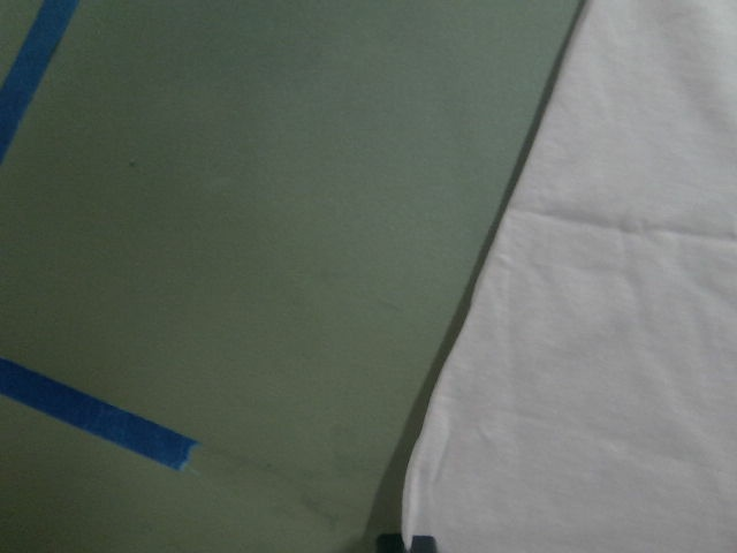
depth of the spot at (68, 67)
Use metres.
0.170 metres.
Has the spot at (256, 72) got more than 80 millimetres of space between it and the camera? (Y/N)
Y.
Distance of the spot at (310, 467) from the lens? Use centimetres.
16.5 centimetres.
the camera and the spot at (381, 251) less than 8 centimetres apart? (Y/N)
N.
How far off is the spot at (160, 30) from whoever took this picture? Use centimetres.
17.1 centimetres.
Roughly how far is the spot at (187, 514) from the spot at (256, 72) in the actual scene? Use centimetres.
14.0 centimetres.
